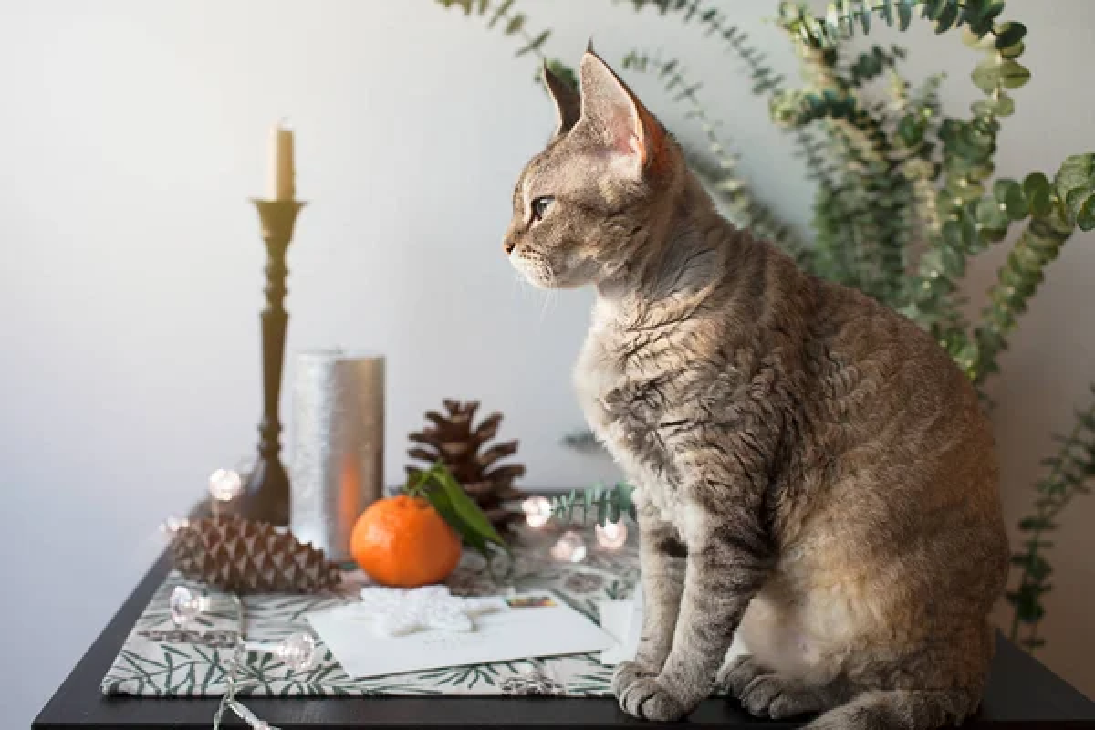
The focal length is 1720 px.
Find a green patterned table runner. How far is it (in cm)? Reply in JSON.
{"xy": [285, 617], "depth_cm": 101.1}
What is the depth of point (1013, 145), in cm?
128.7
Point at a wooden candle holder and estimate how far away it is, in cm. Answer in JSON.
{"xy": [276, 320], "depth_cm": 119.6}
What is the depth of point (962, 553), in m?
0.910
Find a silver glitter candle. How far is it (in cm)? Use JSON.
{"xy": [334, 446], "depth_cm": 111.8}
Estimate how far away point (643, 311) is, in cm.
92.3
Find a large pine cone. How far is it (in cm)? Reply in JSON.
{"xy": [250, 557], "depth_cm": 104.8}
